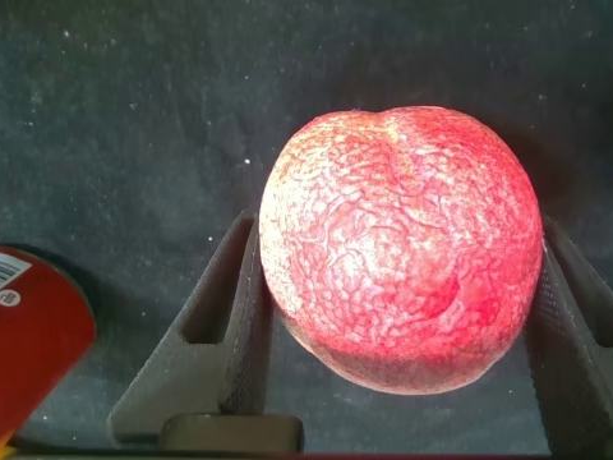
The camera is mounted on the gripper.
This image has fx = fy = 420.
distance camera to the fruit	8.7 cm
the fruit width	6.8 cm
